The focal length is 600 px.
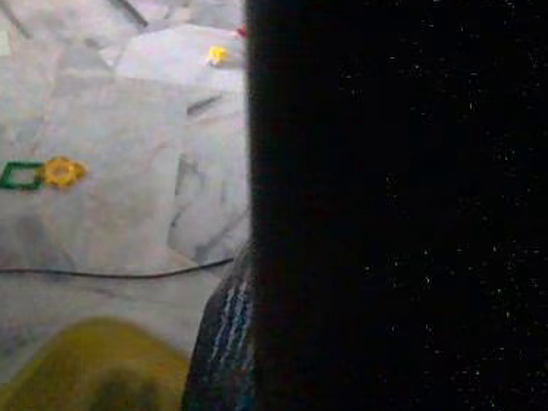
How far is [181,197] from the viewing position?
3.910ft

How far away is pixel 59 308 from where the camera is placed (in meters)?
0.99

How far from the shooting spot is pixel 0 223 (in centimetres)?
109.9

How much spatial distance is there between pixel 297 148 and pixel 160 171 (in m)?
1.21

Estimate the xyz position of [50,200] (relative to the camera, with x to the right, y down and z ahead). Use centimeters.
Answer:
(-41.6, -1.3, 115.1)

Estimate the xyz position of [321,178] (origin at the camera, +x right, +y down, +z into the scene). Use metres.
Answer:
(0.004, -0.003, 0.056)

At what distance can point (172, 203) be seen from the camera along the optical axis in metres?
1.18

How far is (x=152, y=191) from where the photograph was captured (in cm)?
119.6

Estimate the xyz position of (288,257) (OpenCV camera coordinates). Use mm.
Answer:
(2, 5, 59)

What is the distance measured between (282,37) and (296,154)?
11 mm

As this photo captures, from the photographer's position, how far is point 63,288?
1.02 metres

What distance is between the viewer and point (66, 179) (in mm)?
1190

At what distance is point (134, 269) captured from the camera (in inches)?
41.78

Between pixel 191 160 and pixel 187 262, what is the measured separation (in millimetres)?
271

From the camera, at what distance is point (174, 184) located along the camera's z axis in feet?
3.99
